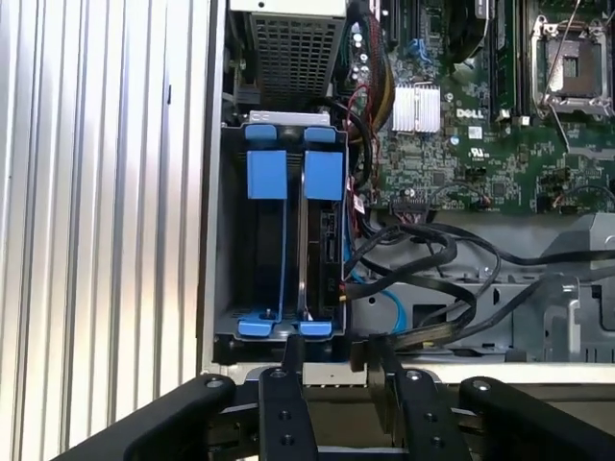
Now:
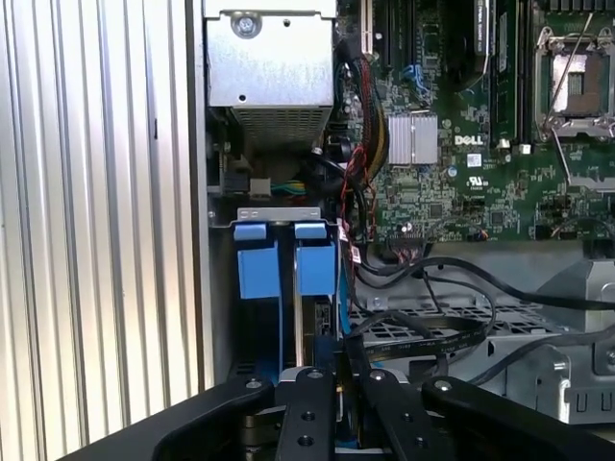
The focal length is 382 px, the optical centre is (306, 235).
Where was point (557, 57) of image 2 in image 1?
[552, 42]
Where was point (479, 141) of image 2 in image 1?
[479, 115]
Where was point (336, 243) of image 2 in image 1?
[344, 152]
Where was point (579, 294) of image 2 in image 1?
[583, 247]
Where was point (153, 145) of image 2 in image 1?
[166, 106]
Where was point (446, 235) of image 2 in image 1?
[448, 203]
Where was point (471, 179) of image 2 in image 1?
[472, 150]
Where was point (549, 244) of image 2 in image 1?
[549, 219]
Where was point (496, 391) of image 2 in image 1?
[503, 342]
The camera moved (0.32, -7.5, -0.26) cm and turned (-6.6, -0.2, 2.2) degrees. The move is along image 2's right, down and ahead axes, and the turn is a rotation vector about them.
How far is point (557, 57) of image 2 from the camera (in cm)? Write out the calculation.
Same point in image 1: (552, 42)
Lens distortion: small
With the camera's turn undone = (552, 42) rotated by (6.6, 0.2, -2.2) degrees = (562, -28)
Shift in y = -28 - 57 = -85 px
Pixels from centre = -28 - 235 = -263 px
Depth = (focal length * move down - pixels from centre * move ahead) / shift = (382 * (-7.5) - (-263) * (-0.26)) / (-85) = (-2865 - 68.38) / (-85) = -2933.38 / (-85) = 34.5 cm
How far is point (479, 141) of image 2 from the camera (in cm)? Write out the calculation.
Same point in image 1: (479, 115)
Lens distortion: small
With the camera's turn undone = (479, 115) rotated by (6.6, 0.2, -2.2) degrees = (483, 57)
Shift in y = 57 - 141 = -84 px
Pixels from centre = 57 - 235 = -178 px
Depth = (focal length * move down - pixels from centre * move ahead) / shift = (382 * (-7.5) - (-178) * (-0.26)) / (-84) = (-2865 - 46.28) / (-84) = -2911.28 / (-84) = 34.7 cm
